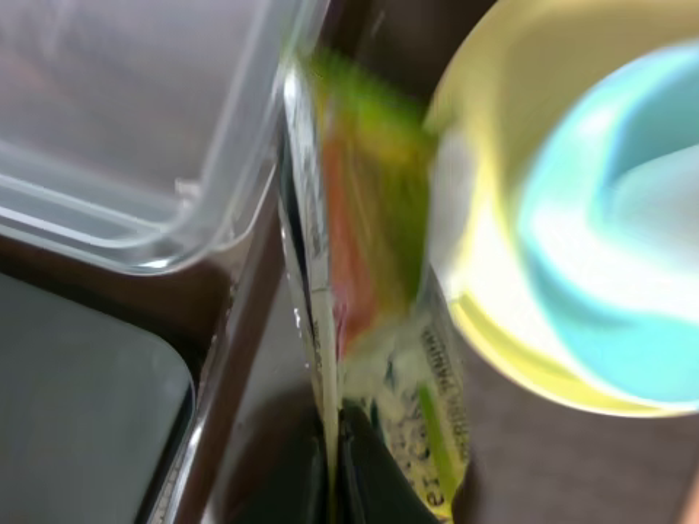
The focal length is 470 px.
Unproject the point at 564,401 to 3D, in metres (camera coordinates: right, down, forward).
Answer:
(0.088, 0.057, 0.198)

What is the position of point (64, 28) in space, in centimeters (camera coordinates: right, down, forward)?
(-11.6, -9.5, 18.5)

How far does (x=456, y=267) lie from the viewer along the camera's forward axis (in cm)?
20.0

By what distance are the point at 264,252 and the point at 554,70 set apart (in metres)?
0.141

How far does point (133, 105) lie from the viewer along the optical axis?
0.620 ft

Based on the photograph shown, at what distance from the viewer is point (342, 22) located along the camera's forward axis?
0.190 m

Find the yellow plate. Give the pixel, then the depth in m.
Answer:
[484, 342], 0.198 m

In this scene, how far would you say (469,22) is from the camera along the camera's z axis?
0.198 metres

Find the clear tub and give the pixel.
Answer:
(76,117)

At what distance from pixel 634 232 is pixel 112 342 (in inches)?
8.31

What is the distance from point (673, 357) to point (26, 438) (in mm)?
268

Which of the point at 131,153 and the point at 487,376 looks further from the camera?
the point at 487,376

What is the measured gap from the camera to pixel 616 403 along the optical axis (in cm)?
20.2

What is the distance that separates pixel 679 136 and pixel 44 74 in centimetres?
24.7

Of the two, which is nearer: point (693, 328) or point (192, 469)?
point (693, 328)

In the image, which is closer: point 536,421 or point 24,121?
point 24,121

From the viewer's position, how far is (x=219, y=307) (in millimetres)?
201

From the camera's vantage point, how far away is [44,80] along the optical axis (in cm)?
18.6

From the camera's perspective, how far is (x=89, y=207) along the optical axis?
193 mm

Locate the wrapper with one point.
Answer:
(360, 262)
